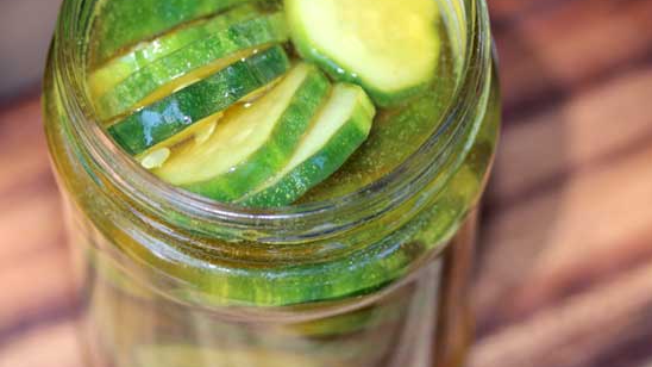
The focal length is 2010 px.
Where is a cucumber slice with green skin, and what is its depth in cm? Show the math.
Pixel: (344, 269)
Opposite edges: (196, 300), (475, 200)
Size in the image = √((475 − 196)² + (300 − 200)²) = 296 px
True size ≈ 4.7 cm
Distance = focal length × true size ÷ size in the image = 2010 × 4.7 ÷ 296 = 31.9 cm
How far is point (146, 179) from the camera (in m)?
0.301
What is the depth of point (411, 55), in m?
0.326
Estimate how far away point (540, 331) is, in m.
0.397
